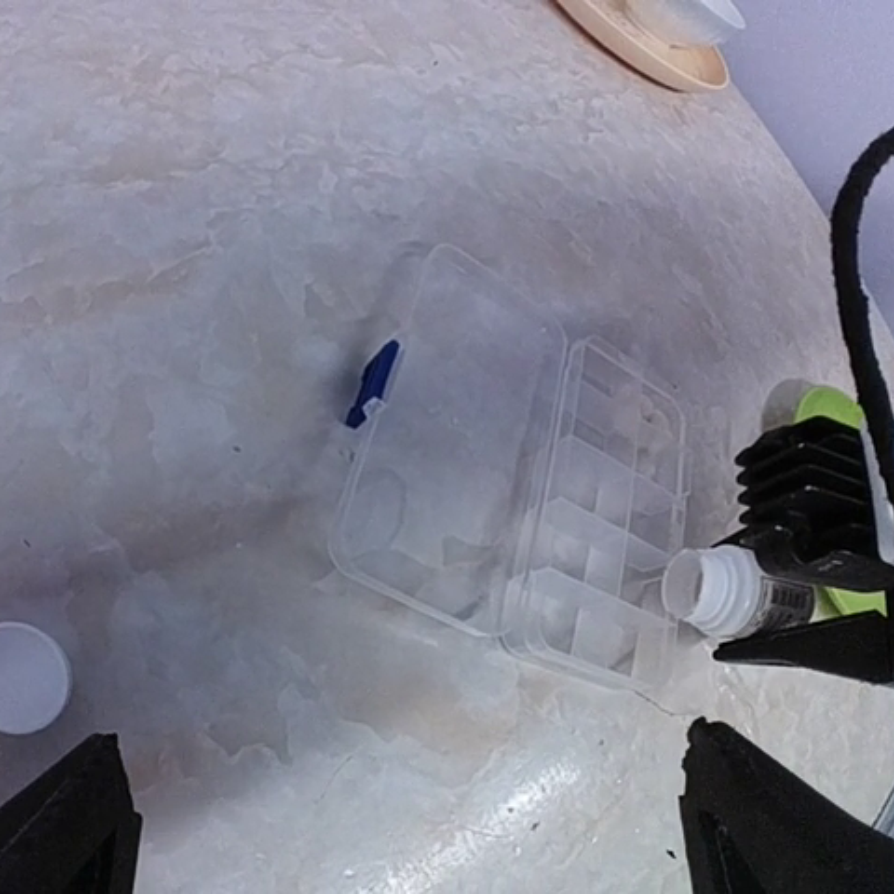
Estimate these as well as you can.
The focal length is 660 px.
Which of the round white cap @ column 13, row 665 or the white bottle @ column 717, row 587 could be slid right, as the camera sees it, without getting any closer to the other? The white bottle
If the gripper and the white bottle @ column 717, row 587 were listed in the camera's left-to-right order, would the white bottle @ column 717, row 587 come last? Yes
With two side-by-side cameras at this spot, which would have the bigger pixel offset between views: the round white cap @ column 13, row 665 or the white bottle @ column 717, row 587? The round white cap
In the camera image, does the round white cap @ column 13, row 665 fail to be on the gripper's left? No
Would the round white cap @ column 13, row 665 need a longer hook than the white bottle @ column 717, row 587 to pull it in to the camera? No
